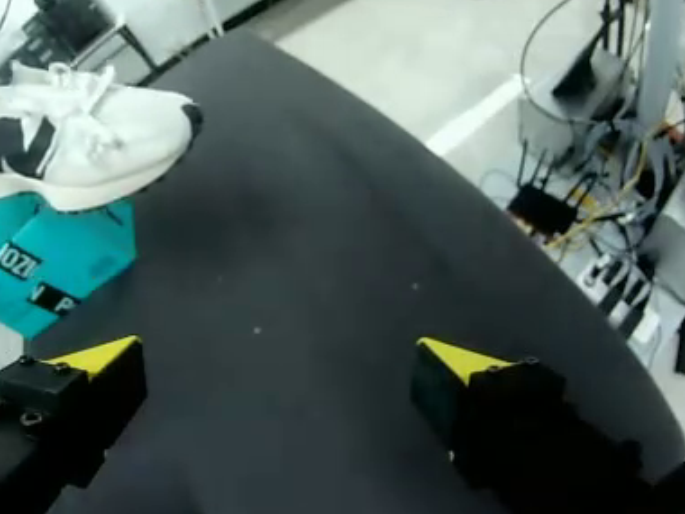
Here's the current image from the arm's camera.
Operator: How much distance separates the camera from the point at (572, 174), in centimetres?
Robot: 99.3 centimetres
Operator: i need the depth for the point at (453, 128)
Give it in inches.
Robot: 57.6 inches
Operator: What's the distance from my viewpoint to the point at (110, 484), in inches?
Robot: 12.7 inches
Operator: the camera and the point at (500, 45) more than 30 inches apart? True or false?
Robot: true
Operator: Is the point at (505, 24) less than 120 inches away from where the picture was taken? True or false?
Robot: true
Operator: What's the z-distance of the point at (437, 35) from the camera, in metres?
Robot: 1.833 metres
